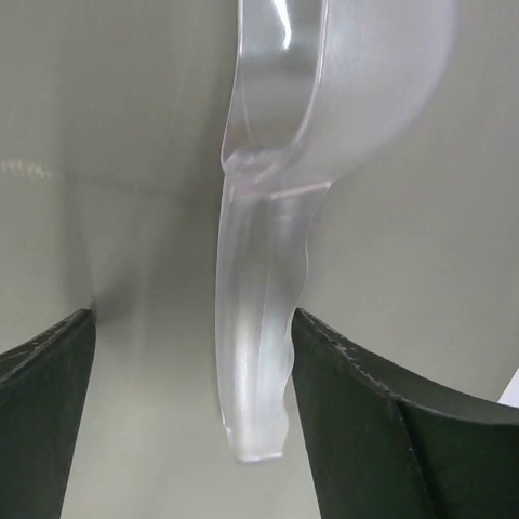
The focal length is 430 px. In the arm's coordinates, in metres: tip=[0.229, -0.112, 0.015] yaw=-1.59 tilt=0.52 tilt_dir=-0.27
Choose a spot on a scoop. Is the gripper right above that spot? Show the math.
Scoop: at (334, 75)
Where the gripper would land: (187, 309)
Offset right in the picture ~ 0.045 m
Offset up in the picture ~ 0.080 m
Picture right, in the arm's axes = (cos(yaw), sin(yaw)) = (cos(-1.59), sin(-1.59)) = (-0.019, -1.000)
Picture up, in the arm's axes = (-sin(yaw), cos(yaw)) = (1.000, -0.019)
Move = offset right * picture right + offset up * picture up = 0.045 * (-0.019, -1.000) + 0.080 * (1.000, -0.019) = (0.079, -0.047) m
New position = tip + move = (0.229, -0.112) + (0.079, -0.047) = (0.308, -0.159) m
Distance to move = sqrt(0.079**2 + (-0.047)**2) = 0.092 m
Lined up (within 0.02 m)? 0.092 >= 0.02, so no
